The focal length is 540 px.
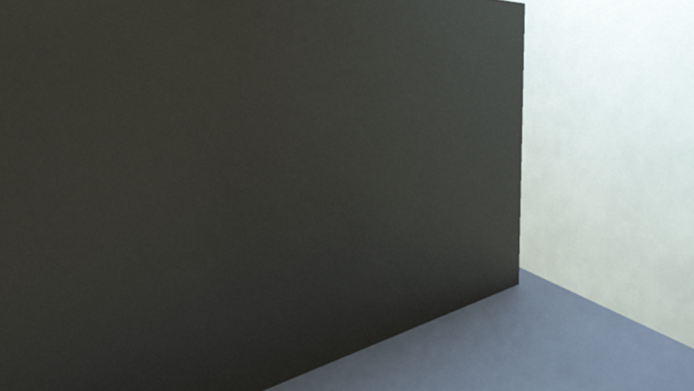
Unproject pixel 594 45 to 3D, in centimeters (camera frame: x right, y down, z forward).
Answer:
(35.1, -21.3, 76.3)

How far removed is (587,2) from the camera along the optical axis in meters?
0.77

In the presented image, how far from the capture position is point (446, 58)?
0.35 m

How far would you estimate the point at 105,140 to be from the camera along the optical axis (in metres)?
0.22

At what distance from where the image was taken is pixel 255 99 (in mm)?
267

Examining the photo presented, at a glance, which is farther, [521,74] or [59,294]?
[521,74]

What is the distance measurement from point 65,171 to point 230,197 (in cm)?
7.5

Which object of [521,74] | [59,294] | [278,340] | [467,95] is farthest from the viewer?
[521,74]

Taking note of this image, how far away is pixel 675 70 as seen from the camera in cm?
64.4

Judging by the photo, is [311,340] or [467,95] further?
[467,95]

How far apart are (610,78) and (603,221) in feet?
0.66

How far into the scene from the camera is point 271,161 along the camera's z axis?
10.91 inches

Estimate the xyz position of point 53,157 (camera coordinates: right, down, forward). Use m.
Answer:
(-0.117, -0.015, 0.213)

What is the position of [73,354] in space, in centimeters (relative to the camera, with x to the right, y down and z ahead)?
(-11.6, 6.7, 22.5)

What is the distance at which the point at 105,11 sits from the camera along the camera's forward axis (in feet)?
0.72

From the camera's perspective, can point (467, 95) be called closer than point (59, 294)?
No

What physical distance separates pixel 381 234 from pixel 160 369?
149 mm

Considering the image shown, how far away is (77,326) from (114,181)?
0.207ft

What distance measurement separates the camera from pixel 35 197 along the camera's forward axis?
0.21 metres

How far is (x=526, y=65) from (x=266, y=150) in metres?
0.75

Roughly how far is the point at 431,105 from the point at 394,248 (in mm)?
96

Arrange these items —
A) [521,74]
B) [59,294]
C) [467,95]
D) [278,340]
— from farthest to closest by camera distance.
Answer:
[521,74] → [467,95] → [278,340] → [59,294]

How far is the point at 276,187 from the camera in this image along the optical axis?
0.922ft
